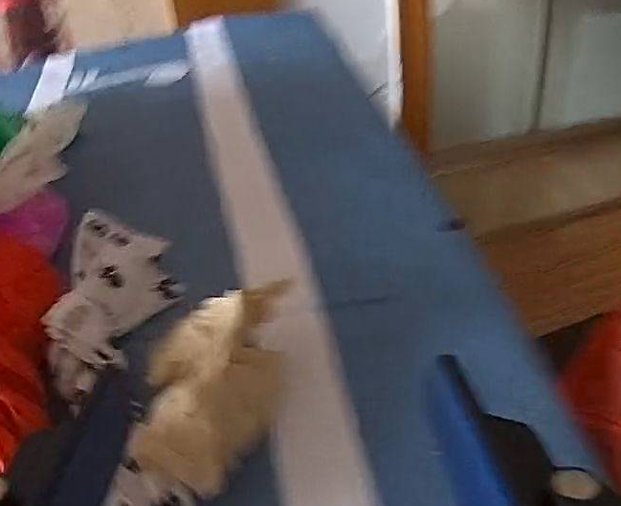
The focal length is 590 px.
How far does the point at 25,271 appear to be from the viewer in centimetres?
22.2

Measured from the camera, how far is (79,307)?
0.703 ft

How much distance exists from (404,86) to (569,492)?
98.0 cm

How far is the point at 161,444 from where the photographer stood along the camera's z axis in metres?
0.17

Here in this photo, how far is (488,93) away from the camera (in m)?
1.42

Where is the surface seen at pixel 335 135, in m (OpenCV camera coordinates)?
(0.014, -0.066, 0.330)

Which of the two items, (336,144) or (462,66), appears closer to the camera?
(336,144)

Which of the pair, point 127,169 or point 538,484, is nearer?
point 538,484

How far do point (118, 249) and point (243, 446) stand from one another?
106 mm

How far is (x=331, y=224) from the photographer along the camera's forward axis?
0.899ft

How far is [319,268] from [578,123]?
5.141ft

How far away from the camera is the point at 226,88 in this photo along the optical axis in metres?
0.39

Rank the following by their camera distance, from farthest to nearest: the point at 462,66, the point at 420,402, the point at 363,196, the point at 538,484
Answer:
the point at 462,66
the point at 363,196
the point at 420,402
the point at 538,484

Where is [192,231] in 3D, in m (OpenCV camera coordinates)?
(-0.056, -0.010, 0.277)

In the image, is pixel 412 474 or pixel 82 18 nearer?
pixel 412 474

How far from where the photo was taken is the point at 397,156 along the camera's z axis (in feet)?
1.02

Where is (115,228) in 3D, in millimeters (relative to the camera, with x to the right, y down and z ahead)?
(-90, -11, 262)

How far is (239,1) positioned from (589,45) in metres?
1.04

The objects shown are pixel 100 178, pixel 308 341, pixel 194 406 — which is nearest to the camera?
pixel 194 406

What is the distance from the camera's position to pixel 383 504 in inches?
6.83

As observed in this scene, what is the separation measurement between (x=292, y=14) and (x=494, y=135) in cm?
116.3

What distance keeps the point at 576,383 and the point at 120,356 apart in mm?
190

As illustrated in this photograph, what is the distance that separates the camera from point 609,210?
1381mm
